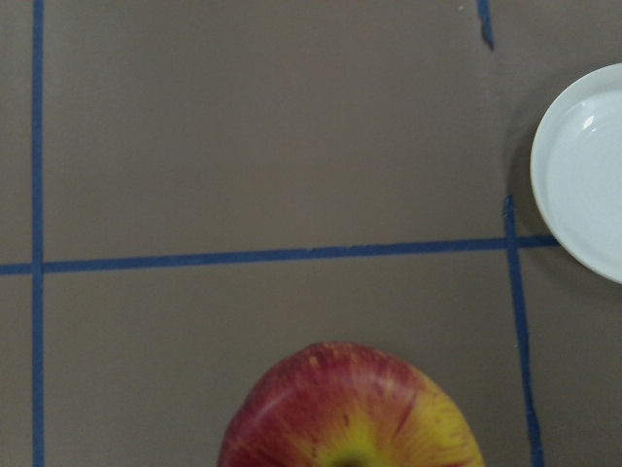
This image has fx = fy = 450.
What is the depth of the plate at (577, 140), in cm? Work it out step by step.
Real span ≈ 14.6 cm
Opposite edges: (576, 82), (576, 258)
Span in the image = 258 - 82 = 176 px
Distance = focal length × real span / span in the image = 450 × 14.6 / 176 = 37.3 cm
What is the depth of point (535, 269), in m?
0.377
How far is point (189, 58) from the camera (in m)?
0.408
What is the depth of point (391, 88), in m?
0.397
